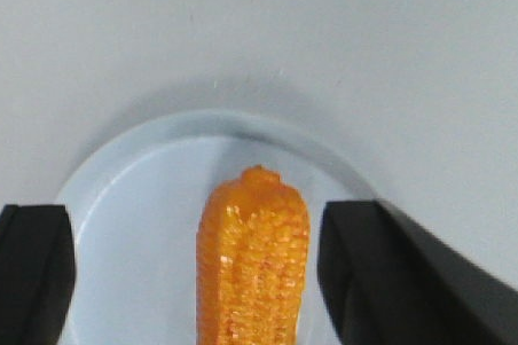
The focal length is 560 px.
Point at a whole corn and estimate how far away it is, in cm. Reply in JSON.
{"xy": [253, 226], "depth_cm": 21.4}
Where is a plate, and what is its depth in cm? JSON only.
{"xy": [134, 198], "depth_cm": 27.0}
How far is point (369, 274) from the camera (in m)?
0.092
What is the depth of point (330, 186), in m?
0.253
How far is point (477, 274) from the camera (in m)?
0.083
